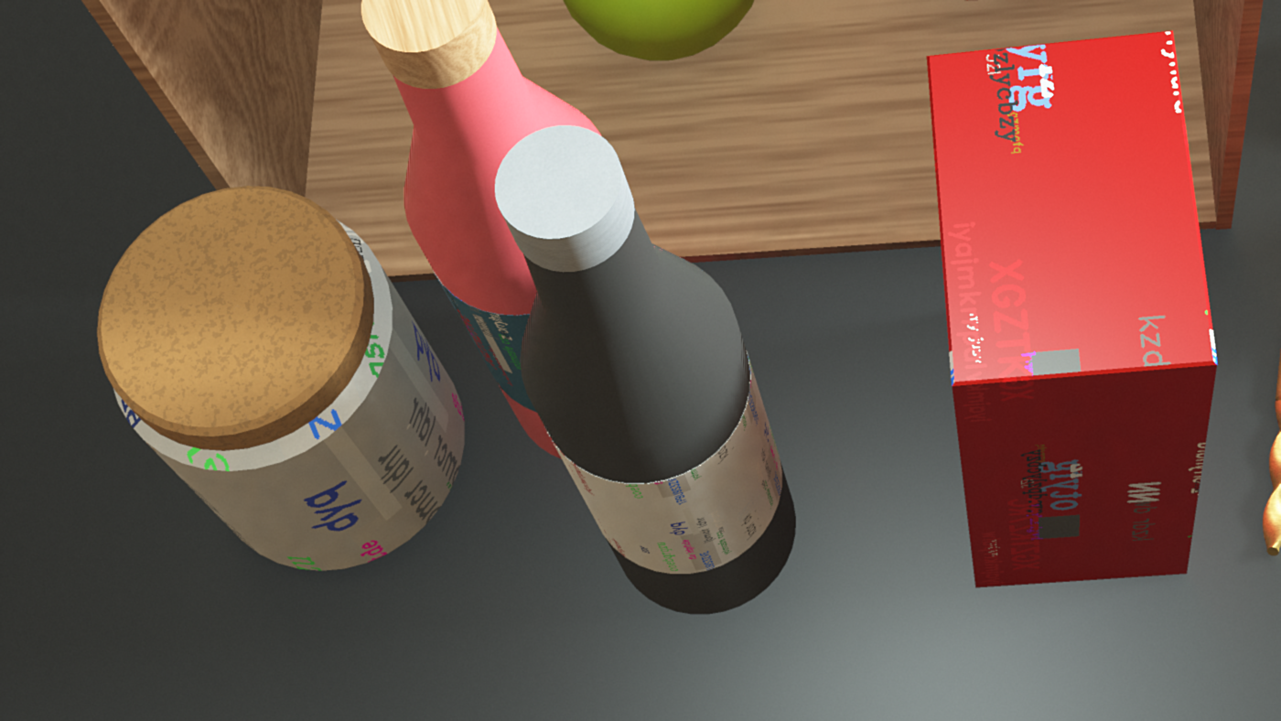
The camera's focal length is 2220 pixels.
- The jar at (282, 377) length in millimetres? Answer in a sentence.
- Measured along its longest side, the jar at (282, 377) is about 135 mm.
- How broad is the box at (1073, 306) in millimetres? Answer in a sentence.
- To fit around the box at (1073, 306), the fingers should spread 65 mm.
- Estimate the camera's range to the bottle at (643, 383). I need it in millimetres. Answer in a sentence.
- The camera is separated from the bottle at (643, 383) by 569 mm.
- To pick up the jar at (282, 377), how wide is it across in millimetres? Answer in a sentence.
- Side to side, the width of the jar at (282, 377) is about 86 mm.
